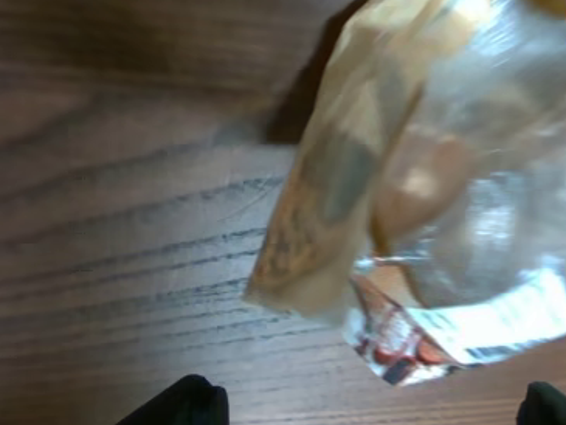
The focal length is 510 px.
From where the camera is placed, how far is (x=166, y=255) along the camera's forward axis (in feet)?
0.525

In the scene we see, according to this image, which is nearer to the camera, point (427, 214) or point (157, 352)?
point (427, 214)

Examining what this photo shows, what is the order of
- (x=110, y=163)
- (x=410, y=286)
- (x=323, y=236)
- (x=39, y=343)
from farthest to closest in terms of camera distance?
(x=39, y=343) → (x=110, y=163) → (x=410, y=286) → (x=323, y=236)

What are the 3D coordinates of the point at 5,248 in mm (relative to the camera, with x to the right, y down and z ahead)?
(-77, 11, 157)

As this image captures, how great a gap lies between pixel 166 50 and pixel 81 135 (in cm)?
3.2

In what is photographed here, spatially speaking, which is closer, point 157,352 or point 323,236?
point 323,236

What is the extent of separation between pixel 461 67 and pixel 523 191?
0.033 meters

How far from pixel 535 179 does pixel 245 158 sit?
0.256 ft

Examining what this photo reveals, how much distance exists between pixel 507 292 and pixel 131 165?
4.14 inches

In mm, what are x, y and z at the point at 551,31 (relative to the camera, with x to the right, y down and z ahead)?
(66, -45, 116)

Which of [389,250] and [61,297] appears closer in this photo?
[389,250]

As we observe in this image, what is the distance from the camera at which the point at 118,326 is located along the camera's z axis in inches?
6.75

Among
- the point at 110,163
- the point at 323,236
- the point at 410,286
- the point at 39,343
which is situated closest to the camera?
the point at 323,236

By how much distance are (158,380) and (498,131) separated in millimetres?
140

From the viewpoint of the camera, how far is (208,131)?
0.468ft

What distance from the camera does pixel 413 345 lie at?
14.3 centimetres

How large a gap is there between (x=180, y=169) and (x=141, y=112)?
18mm

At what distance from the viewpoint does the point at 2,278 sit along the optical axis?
0.528ft

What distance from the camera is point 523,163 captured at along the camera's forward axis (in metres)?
0.112

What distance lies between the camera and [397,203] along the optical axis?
0.109 m

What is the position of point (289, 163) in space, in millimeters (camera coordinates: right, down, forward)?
(2, -14, 148)

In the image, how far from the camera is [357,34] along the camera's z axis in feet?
0.379

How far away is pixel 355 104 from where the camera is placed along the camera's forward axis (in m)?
0.104
